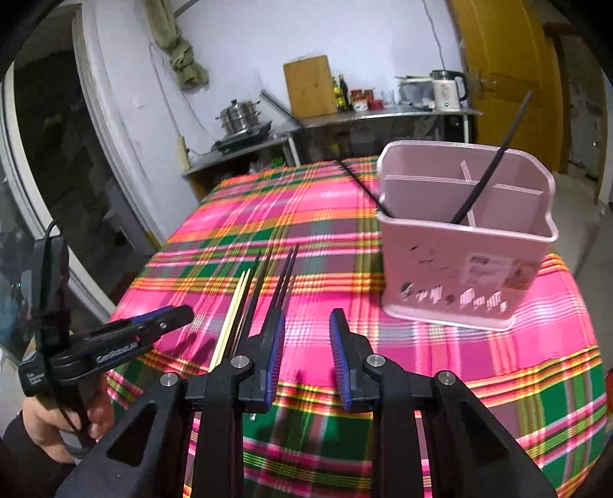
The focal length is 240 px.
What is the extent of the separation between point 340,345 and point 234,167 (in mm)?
1551

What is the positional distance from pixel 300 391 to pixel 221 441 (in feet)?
0.511

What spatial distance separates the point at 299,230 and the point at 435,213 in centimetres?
22.6

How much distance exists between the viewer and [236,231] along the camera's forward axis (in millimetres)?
427

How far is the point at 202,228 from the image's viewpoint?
0.487m

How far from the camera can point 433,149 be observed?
0.587 feet

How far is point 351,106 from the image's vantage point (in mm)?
1274

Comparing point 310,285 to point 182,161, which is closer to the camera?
point 310,285

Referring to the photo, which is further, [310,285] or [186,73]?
[186,73]

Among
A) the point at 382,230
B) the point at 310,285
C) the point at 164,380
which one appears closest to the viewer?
the point at 164,380

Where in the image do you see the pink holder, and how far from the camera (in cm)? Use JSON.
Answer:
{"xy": [464, 268], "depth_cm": 14.6}

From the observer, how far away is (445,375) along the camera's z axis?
6.7cm

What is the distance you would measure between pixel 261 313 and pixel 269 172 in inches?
19.35

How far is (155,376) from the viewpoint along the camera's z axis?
0.221m

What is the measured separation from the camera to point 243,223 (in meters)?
0.441

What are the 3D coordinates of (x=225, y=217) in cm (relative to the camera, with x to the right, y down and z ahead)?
(-17.0, -8.7, 48.7)

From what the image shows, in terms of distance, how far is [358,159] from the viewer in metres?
0.561

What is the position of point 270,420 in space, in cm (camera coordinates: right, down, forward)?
(-2.9, 14.0, 16.5)
